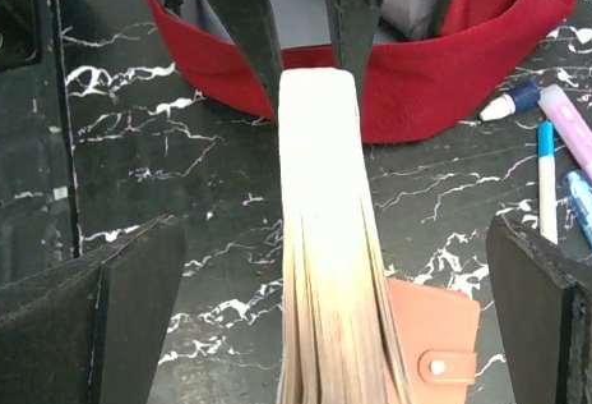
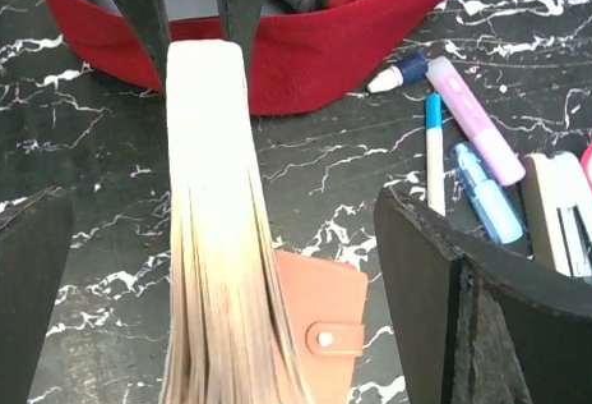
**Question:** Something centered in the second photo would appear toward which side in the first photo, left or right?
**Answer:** right

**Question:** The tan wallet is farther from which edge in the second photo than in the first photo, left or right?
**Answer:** right

